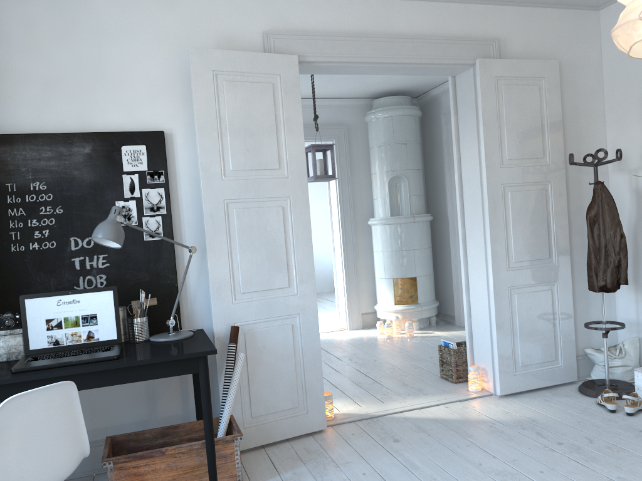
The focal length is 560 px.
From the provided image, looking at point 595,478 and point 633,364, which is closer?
point 595,478

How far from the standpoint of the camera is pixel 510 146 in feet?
12.7

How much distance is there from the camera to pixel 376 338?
6201 mm

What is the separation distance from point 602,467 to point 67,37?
360 centimetres

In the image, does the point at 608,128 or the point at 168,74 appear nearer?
the point at 168,74

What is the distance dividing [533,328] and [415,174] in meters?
2.93

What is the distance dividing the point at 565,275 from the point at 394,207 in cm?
276

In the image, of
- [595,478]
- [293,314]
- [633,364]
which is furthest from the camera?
[633,364]

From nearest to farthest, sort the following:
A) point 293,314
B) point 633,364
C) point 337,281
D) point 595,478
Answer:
point 595,478
point 293,314
point 633,364
point 337,281

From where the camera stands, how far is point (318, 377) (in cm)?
347

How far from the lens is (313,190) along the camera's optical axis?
426 inches

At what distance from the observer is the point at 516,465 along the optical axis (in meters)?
2.83

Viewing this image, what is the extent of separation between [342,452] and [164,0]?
2798mm

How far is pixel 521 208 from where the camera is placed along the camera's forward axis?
3896mm

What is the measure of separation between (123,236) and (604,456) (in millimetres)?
2673

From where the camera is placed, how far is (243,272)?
128 inches

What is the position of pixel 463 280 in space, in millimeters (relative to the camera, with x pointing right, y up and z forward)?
(1074, -223, 4187)

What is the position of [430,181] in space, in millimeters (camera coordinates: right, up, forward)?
(1380, 876, 7011)

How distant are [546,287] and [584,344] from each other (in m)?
0.61

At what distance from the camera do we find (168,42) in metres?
3.24

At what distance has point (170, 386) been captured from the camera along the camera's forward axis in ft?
10.7

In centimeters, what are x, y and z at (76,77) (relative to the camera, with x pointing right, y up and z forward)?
(-136, 96, 309)

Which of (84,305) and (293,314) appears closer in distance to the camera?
(84,305)
